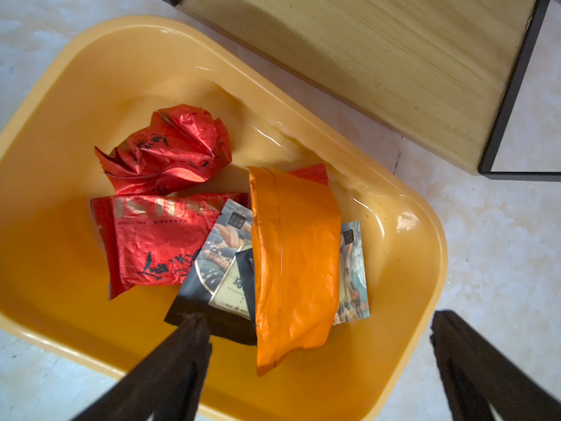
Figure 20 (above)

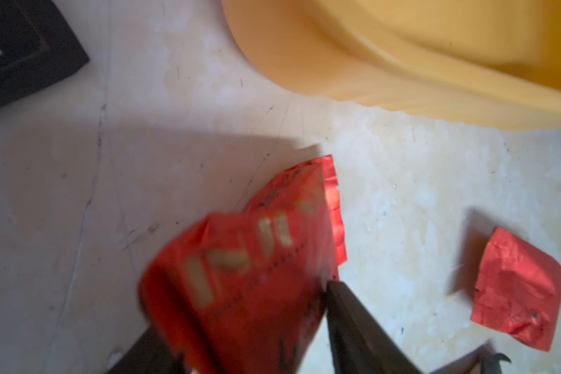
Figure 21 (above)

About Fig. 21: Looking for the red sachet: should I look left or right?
Right.
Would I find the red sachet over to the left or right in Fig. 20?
Left.
